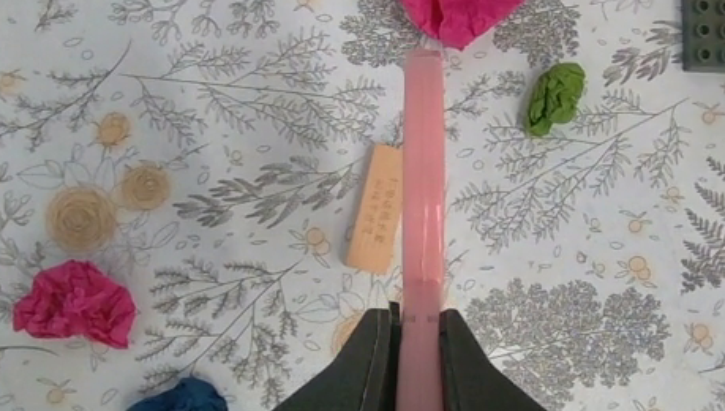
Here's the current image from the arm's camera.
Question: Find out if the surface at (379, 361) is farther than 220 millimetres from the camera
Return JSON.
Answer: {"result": false}

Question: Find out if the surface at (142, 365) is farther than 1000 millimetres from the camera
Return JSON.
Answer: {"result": false}

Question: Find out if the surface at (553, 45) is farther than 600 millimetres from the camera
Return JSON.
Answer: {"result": false}

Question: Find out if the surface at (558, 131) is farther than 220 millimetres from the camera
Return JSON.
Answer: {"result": true}

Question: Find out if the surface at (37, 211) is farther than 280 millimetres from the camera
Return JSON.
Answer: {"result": true}

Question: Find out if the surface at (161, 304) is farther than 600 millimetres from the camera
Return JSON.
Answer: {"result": false}

